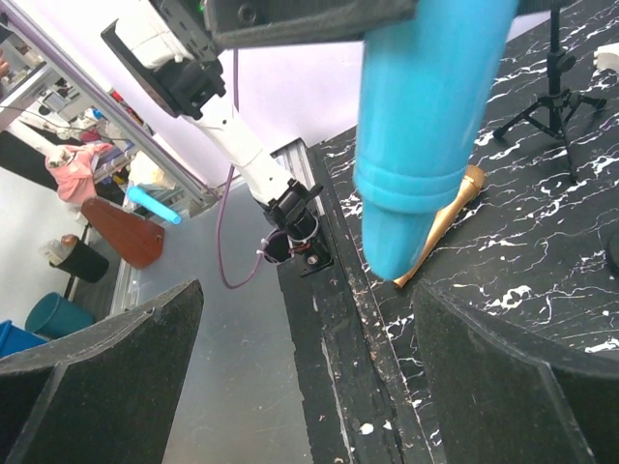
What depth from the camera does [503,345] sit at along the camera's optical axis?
8.1 cm

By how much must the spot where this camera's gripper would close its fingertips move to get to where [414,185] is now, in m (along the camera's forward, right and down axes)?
(-0.049, 0.029, -0.033)

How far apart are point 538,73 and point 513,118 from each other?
0.566 feet

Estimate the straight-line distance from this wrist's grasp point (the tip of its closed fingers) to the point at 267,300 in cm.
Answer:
57.3

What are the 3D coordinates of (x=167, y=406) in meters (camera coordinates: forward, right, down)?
(0.112, -0.042, 0.051)

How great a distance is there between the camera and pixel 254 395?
1.985 feet

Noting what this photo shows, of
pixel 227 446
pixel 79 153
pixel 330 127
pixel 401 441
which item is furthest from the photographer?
pixel 79 153

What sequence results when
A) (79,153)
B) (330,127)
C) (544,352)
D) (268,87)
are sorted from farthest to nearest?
(79,153), (330,127), (268,87), (544,352)

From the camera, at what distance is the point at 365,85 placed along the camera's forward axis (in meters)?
0.095

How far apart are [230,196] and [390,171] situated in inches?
35.11

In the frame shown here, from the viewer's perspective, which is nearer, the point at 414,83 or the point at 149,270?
the point at 414,83

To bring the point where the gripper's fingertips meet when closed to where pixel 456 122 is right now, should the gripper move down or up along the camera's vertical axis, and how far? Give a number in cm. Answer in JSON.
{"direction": "up", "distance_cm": 4.6}

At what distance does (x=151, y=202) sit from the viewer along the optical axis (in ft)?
3.441

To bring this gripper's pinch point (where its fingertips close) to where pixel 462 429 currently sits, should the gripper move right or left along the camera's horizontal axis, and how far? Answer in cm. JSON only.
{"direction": "right", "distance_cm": 4.2}

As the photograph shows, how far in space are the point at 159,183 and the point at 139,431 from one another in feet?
3.476

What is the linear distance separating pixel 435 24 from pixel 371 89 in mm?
22

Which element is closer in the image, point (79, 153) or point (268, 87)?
point (268, 87)

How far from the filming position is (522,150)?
0.634 meters

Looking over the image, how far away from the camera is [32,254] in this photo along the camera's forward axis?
2399mm

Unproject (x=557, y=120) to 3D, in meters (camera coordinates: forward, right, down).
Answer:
(0.568, 0.375, -0.175)

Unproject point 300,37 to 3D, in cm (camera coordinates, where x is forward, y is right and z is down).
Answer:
(9.5, -0.2, -5.0)

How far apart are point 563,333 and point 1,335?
218.1 cm

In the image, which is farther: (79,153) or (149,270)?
(79,153)

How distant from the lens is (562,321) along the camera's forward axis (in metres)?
0.463

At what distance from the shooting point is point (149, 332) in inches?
3.91

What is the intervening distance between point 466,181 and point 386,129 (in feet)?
1.823

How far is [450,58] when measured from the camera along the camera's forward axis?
78 millimetres
